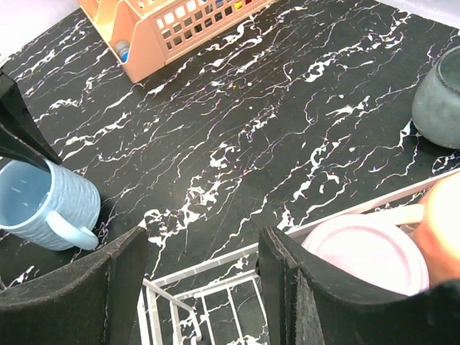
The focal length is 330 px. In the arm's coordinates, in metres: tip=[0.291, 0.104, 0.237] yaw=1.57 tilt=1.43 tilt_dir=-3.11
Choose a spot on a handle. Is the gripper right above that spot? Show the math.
Handle: pixel (82, 238)
Where the gripper would land: (258, 321)
Offset right in the image ≈ -0.183 m
Offset up in the image ≈ 0.087 m
Image right, in the arm's axes = (cos(yaw), sin(yaw)) = (cos(1.57), sin(1.57)) = (0.001, 1.000)
Image up, in the arm's axes = (-sin(yaw), cos(yaw)) = (-1.000, 0.001)
Move = offset right × image right + offset up × image up = -0.183 × (0.001, 1.000) + 0.087 × (-1.000, 0.001) = (-0.087, -0.183) m
Target = tip + move = (0.291, 0.104) + (-0.087, -0.183) = (0.204, -0.079) m
Length of the move = √((-0.087)² + (-0.183)²) = 0.203 m
Lined up (within 0.02 m)? 0.203 ≥ 0.02, so no
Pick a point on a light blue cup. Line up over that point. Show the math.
Light blue cup: pixel (51, 209)
Where the gripper would land: (258, 321)
Offset right in the image ≈ -0.208 m
Offset up in the image ≈ 0.111 m
Image right, in the arm's axes = (cos(yaw), sin(yaw)) = (cos(1.57), sin(1.57)) = (0.001, 1.000)
Image up, in the arm's axes = (-sin(yaw), cos(yaw)) = (-1.000, 0.001)
Move = offset right × image right + offset up × image up = -0.208 × (0.001, 1.000) + 0.111 × (-1.000, 0.001) = (-0.111, -0.208) m
Target = tip + move = (0.291, 0.104) + (-0.111, -0.208) = (0.180, -0.104) m
Length of the move = √((-0.111)² + (-0.208)²) = 0.236 m
Lined up already (within 0.02 m)? 0.236 ≥ 0.02, so no
